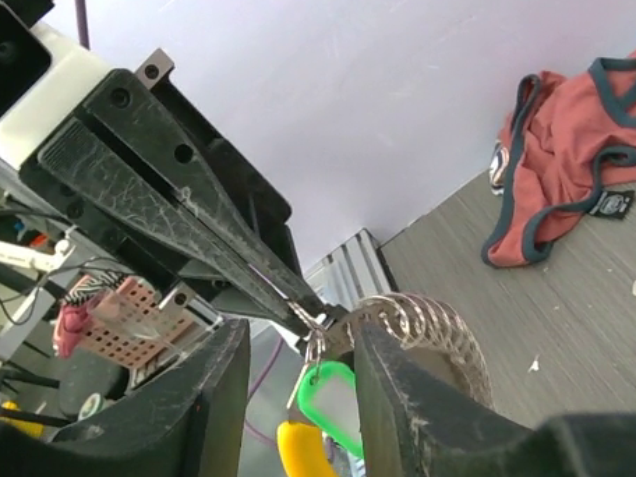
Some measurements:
(1) What's the depth of the spot at pixel (28,62) in this frame, in millimetres? Use a full sentence.
Solution: From the look of it, the spot at pixel (28,62) is 208 mm from the camera.
(2) I'd like to know the distance between the spot at pixel (232,176) and the spot at pixel (28,62). Measure in millimetres. Use a full sentence.
Solution: The actual distance between the spot at pixel (232,176) and the spot at pixel (28,62) is close to 91 mm.
(3) I need to know: is the spot at pixel (172,264) nearer the camera than the spot at pixel (7,347) is? Answer yes or no.
Solution: Yes.
